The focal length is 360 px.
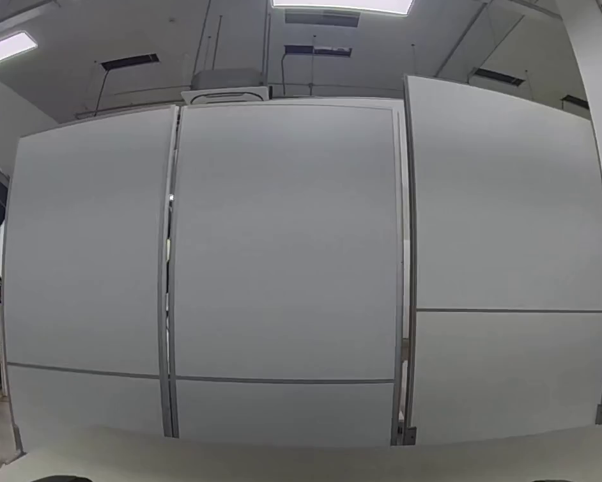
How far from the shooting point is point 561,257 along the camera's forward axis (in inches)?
58.70

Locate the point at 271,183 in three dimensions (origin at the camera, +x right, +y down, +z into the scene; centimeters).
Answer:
(-12.6, -24.9, 154.4)

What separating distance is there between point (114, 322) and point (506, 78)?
8195mm

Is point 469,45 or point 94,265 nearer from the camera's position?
point 94,265

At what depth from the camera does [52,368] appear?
1.411 m

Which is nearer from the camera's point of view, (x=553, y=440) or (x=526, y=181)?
(x=553, y=440)

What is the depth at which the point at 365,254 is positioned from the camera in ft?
4.896

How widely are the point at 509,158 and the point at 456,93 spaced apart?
15.81 inches

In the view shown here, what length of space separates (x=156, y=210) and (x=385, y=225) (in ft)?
3.219

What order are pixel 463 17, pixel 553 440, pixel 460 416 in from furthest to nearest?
pixel 463 17 > pixel 460 416 > pixel 553 440

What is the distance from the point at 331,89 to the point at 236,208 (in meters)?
7.030

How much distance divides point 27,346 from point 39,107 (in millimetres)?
8771

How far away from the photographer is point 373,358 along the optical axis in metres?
1.426

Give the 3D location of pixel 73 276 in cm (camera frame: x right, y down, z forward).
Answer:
(-105.8, 12.4, 147.7)

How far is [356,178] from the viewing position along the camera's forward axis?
154.4 centimetres

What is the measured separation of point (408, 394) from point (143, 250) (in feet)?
4.272

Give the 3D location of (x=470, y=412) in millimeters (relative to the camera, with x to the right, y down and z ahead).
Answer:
(759, 741, 1370)

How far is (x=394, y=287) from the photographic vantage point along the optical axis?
4.823ft

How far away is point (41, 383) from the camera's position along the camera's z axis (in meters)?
1.398

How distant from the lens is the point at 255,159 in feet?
5.125

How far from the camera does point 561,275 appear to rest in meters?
1.477

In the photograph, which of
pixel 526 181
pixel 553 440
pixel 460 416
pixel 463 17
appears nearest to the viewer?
pixel 553 440

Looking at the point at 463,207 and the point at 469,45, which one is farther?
the point at 469,45
